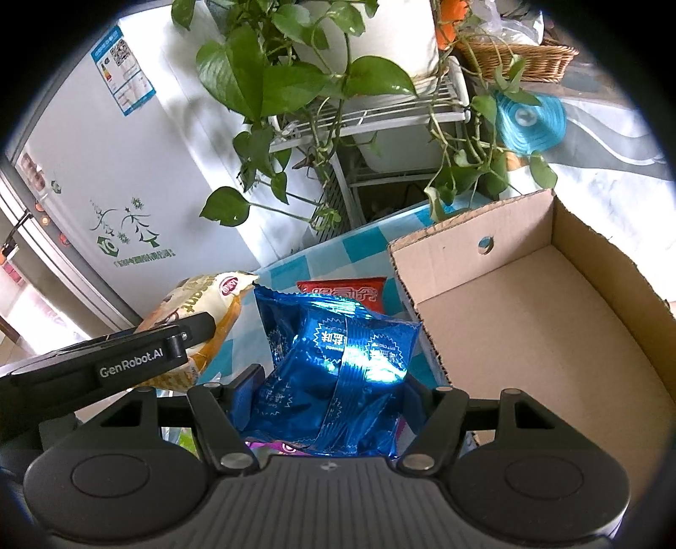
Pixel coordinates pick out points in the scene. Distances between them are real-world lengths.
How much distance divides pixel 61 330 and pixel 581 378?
5.893 ft

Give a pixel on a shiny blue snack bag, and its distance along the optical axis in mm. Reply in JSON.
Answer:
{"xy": [338, 363], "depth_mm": 115}

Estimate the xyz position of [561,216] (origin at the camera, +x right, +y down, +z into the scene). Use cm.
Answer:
(23.8, -7.5, 25.1)

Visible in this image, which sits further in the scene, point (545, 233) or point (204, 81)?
point (545, 233)

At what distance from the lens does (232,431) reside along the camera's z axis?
67 mm

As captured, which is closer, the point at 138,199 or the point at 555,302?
the point at 555,302

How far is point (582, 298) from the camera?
230 millimetres

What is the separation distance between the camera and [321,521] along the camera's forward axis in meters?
0.04

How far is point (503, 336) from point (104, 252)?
0.70m

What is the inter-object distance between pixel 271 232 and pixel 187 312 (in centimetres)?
29.6

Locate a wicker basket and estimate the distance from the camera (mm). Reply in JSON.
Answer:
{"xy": [543, 63], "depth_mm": 273}

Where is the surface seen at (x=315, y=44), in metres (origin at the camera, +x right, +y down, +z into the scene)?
(-0.012, -0.214, 0.214)

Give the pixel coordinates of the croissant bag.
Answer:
(198, 308)

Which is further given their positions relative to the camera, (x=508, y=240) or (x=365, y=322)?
(x=508, y=240)

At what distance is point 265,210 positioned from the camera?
0.46m

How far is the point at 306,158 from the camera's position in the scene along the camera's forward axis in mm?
331

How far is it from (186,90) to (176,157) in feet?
0.28

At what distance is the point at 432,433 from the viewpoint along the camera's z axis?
66 millimetres

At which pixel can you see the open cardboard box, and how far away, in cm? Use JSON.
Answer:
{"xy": [528, 321], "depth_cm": 24.2}

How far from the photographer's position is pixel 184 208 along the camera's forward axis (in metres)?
0.39

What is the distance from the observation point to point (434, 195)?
1.075 ft

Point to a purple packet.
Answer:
(274, 446)
